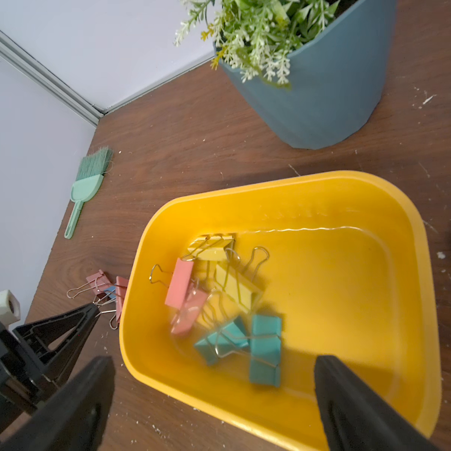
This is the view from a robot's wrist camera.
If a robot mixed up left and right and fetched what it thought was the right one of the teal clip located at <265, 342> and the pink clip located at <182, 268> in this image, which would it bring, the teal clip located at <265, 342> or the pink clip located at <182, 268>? the pink clip
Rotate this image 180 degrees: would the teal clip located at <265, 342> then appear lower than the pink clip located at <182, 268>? no
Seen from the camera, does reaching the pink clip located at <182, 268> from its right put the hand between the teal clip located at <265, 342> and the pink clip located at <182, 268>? yes
